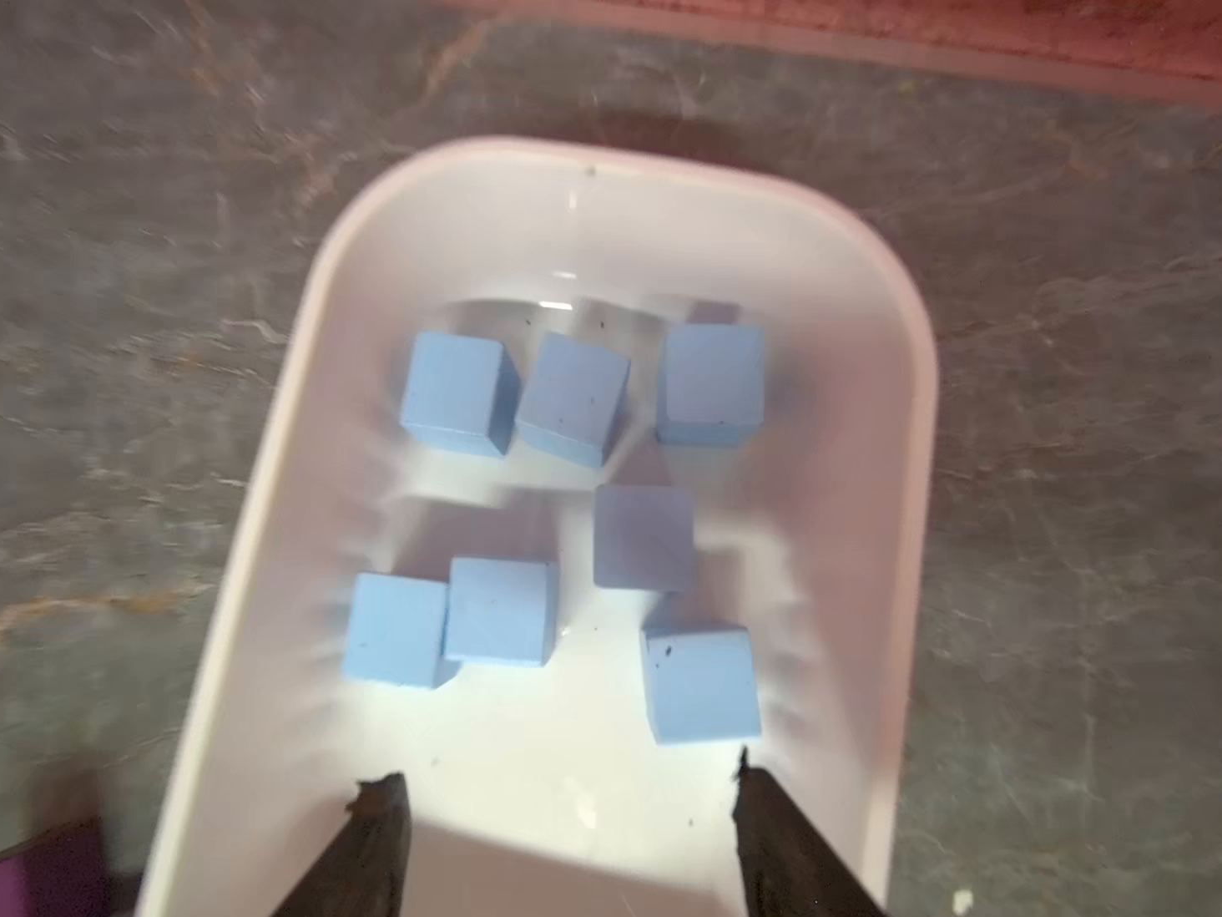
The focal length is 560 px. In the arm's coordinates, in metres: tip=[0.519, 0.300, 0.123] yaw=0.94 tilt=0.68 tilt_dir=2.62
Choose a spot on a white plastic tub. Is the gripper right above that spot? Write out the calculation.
White plastic tub: pixel (574, 892)
Going straight down, the gripper lands at: (595, 717)
Gap right in the image ≈ -0.007 m
Gap up in the image ≈ -0.051 m
Image right, in the arm's axes = (cos(yaw), sin(yaw)) = (cos(0.94), sin(0.94)) = (0.590, 0.808)
Image up, in the arm's axes = (-sin(yaw), cos(yaw)) = (-0.808, 0.590)
Move = gap right · image right + gap up · image up = -0.007 · (0.590, 0.808) + (-0.051) · (-0.808, 0.590) = (0.037, -0.036) m
Goal = tip + move = (0.519, 0.300) + (0.037, -0.036) = (0.556, 0.264) m
Length of the move = √(0.037² + (-0.036)²) = 0.052 m
Lined up (within 0.02 m)? 0.052 ≥ 0.02, so no
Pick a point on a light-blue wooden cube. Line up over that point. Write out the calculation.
Light-blue wooden cube: pixel (569, 408)
Going straight down, the gripper lands at: (595, 717)
Gap right in the image ≈ -0.006 m
Gap up in the image ≈ 0.090 m
Image right, in the arm's axes = (cos(yaw), sin(yaw)) = (cos(0.94), sin(0.94)) = (0.590, 0.808)
Image up, in the arm's axes = (-sin(yaw), cos(yaw)) = (-0.808, 0.590)
Move = gap right · image right + gap up · image up = -0.006 · (0.590, 0.808) + 0.090 · (-0.808, 0.590) = (-0.076, 0.048) m
Goal = tip + move = (0.519, 0.300) + (-0.076, 0.048) = (0.443, 0.348) m
Length of the move = √((-0.076)² + 0.048²) = 0.090 m
Lined up to begin with (within 0.02 m)? 0.090 ≥ 0.02, so no
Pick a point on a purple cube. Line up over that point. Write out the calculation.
Purple cube: pixel (23, 899)
Going straight down, the gripper lands at: (595, 717)
Gap right in the image ≈ -0.171 m
Gap up in the image ≈ -0.048 m
Image right, in the arm's axes = (cos(yaw), sin(yaw)) = (cos(0.94), sin(0.94)) = (0.590, 0.808)
Image up, in the arm's axes = (-sin(yaw), cos(yaw)) = (-0.808, 0.590)
Move = gap right · image right + gap up · image up = -0.171 · (0.590, 0.808) + (-0.048) · (-0.808, 0.590) = (-0.062, -0.166) m
Goal = tip + move = (0.519, 0.300) + (-0.062, -0.166) = (0.457, 0.134) m
Length of the move = √((-0.062)² + (-0.166)²) = 0.177 m
Lined up to begin with (within 0.02 m)? 0.177 ≥ 0.02, so no
